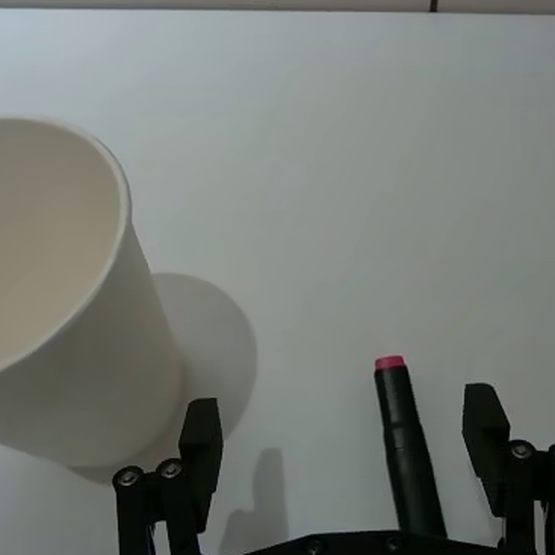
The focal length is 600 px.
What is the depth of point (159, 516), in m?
0.141
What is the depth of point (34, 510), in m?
0.223
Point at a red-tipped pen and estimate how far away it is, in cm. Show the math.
Position in the image: (403, 439)
Endpoints: (386, 453), (426, 444)
Size in the image = √((426 − 386)² + (453 − 444)²) = 41 px
Real size ≈ 1.5 cm
Distance from the camera = focal length × real size ÷ size in the image = 600 × 1.5 ÷ 41 = 22.0 cm
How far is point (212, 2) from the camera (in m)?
0.394
